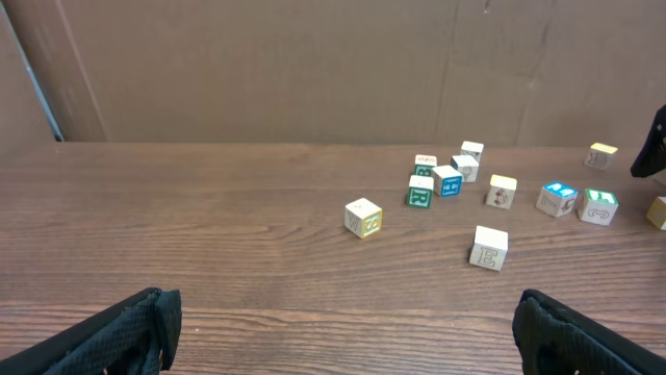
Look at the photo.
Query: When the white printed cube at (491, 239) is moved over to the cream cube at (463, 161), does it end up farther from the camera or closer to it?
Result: farther
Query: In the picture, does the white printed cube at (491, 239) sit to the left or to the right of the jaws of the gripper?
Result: right
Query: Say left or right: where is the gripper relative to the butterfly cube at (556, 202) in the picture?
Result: left
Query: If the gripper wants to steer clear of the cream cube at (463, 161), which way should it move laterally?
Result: left
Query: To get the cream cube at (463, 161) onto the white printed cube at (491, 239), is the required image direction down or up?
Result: down
